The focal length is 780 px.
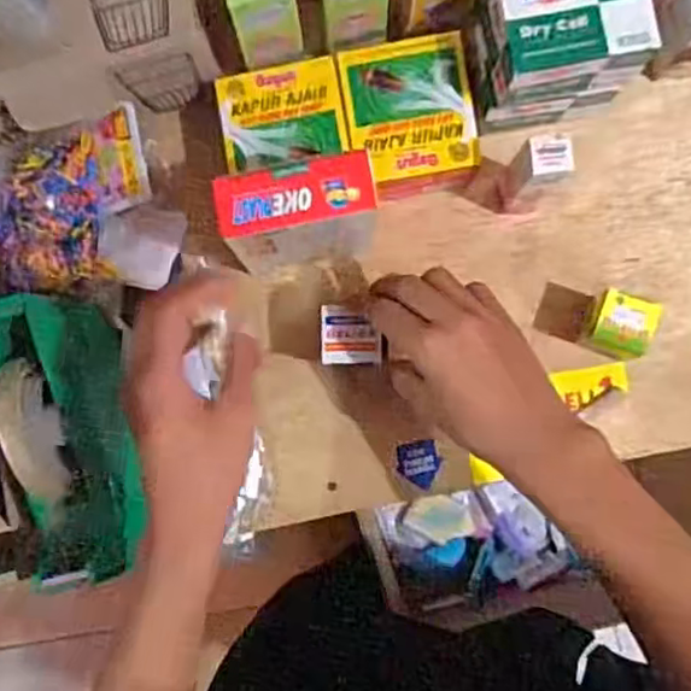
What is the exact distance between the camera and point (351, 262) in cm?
58.9

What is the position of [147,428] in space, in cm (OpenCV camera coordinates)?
(-10.4, 4.3, 39.1)

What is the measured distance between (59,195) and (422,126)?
0.840ft

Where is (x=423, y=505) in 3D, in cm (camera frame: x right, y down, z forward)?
(11.8, 26.1, 127.4)

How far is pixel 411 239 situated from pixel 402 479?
0.587ft

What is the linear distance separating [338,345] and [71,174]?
0.226 metres

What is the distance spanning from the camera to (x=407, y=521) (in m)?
1.268

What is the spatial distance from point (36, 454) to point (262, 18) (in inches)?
12.55

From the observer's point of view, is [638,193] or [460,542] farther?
[460,542]

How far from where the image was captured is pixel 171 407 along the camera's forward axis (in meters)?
0.397

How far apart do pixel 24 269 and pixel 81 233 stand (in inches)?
2.08

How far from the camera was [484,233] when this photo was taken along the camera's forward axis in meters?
0.590

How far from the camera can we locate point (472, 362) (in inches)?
18.00

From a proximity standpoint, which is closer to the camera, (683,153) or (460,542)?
(683,153)

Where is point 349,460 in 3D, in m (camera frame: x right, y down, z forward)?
(-0.001, 0.085, 0.577)

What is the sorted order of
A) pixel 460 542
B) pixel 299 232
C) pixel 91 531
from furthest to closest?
pixel 460 542 > pixel 299 232 > pixel 91 531

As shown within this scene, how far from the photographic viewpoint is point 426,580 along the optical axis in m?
1.263

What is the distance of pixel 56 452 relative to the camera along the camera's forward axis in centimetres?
50.1

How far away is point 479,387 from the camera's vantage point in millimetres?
455

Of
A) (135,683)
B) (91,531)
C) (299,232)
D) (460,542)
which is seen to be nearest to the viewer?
(135,683)

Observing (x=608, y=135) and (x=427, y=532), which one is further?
(x=427, y=532)

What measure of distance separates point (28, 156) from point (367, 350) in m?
0.277

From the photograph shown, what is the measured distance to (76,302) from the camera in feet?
1.779
